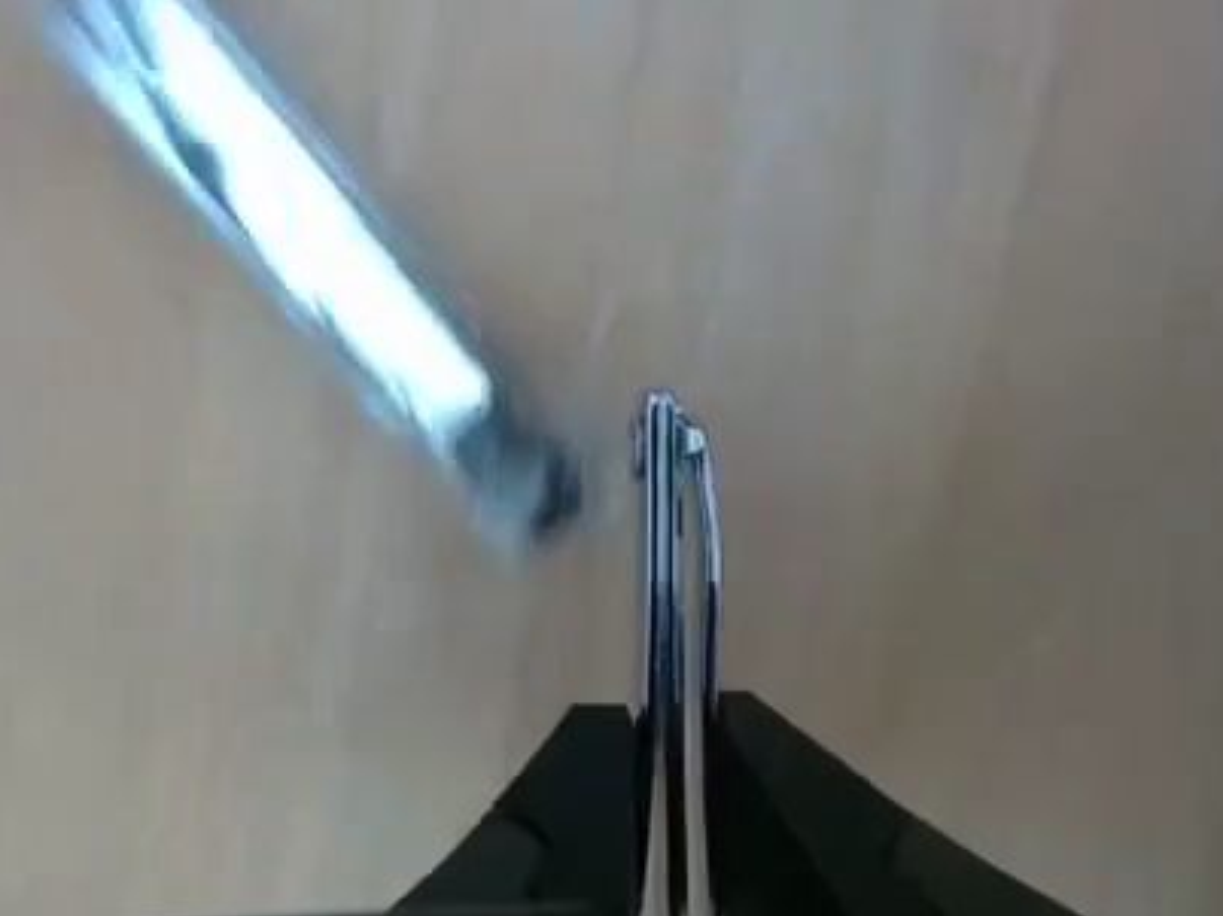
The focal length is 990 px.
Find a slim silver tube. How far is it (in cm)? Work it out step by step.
Position in the image: (290, 211)
Opposite edges: (275, 292), (373, 204)
Size in pixels = sqrt((373 - 275)**2 + (292 - 204)**2) = 132 px
True size ~ 1.5 cm
Depth = focal length * true size / size in pixels = 990 * 1.5 / 132 = 11.2 cm
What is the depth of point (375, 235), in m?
0.112
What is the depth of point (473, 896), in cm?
6.3
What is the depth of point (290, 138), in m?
0.111
